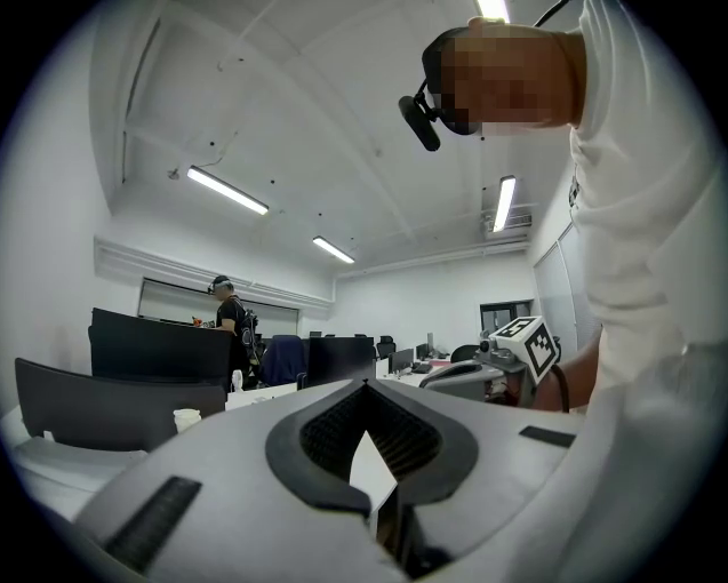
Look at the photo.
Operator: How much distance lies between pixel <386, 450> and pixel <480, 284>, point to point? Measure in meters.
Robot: 4.03
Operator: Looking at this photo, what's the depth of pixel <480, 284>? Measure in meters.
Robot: 3.25
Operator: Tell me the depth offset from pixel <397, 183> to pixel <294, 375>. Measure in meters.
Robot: -1.04
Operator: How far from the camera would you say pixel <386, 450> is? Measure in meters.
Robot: 0.07
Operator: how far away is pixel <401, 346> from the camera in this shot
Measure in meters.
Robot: 3.74
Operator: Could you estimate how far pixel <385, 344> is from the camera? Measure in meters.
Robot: 3.58
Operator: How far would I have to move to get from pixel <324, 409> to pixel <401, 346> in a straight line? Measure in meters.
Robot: 3.96
